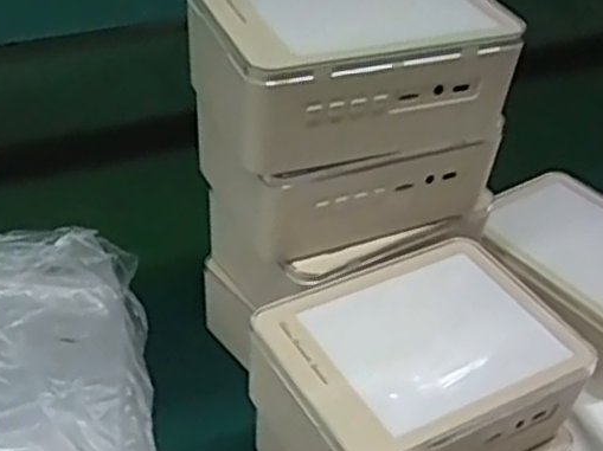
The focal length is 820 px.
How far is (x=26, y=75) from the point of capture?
0.669m

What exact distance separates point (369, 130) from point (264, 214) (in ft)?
0.216

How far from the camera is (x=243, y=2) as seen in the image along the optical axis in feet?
1.311

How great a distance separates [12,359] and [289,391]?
15.3 centimetres

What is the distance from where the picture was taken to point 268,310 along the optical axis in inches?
15.72

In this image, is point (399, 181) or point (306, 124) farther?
point (399, 181)

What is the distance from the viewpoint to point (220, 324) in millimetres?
510

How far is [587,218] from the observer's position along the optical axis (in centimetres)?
56.7

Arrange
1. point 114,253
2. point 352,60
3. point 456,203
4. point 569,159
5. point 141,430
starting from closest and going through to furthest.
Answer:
1. point 352,60
2. point 141,430
3. point 456,203
4. point 114,253
5. point 569,159

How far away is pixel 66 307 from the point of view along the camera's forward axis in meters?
0.447

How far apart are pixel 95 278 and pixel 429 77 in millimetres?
213

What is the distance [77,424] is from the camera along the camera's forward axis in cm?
39.1

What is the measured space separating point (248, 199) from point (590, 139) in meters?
0.876

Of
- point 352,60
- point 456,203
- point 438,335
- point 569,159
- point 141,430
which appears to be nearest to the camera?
point 352,60

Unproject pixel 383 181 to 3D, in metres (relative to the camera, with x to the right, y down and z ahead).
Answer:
(0.041, -0.022, 0.422)

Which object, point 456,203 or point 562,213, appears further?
point 562,213

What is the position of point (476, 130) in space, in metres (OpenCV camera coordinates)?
(0.089, -0.048, 0.428)

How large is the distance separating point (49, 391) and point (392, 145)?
21.2 cm

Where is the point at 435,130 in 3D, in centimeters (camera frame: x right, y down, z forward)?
(6.6, -4.6, 41.4)

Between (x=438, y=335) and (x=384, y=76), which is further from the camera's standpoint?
(x=438, y=335)

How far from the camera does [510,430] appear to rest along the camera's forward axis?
1.283 ft

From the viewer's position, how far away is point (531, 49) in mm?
1085

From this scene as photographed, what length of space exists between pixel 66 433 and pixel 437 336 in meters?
0.468
